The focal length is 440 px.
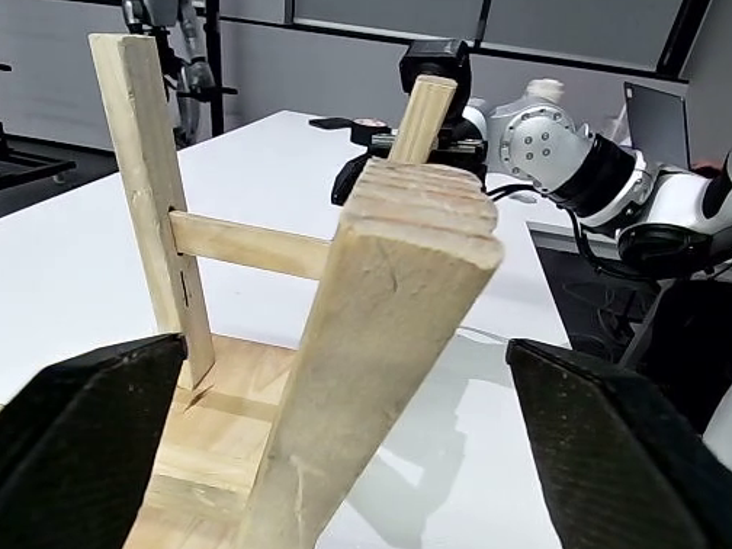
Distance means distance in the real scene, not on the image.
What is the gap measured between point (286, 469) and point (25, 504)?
5.6cm

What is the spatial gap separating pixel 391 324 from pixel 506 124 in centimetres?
33.8

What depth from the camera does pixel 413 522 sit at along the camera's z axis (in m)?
0.263

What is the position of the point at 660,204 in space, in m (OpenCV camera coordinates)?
(0.244, -0.058, 0.379)

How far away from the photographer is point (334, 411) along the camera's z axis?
0.285ft

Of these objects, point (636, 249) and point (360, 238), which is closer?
point (360, 238)

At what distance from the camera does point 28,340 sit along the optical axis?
1.180ft

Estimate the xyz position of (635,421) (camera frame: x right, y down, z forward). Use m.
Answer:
(0.037, 0.020, 0.060)

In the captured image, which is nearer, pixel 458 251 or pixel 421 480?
pixel 458 251

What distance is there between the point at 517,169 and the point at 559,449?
0.341 metres

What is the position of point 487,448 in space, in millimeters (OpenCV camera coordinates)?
(92, 132, 325)

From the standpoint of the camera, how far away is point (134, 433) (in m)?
0.077

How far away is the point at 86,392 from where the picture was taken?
0.064 metres

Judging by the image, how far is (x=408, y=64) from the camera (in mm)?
334

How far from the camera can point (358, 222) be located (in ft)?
0.231

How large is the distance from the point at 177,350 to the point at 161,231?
16.9 centimetres

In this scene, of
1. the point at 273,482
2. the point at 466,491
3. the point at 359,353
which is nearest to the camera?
the point at 359,353

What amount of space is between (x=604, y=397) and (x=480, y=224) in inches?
1.32

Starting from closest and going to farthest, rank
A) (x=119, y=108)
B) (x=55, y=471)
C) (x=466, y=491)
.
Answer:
1. (x=55, y=471)
2. (x=119, y=108)
3. (x=466, y=491)

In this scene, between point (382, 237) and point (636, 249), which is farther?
point (636, 249)

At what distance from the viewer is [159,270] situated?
257mm

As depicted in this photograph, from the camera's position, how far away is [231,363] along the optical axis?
1.118ft
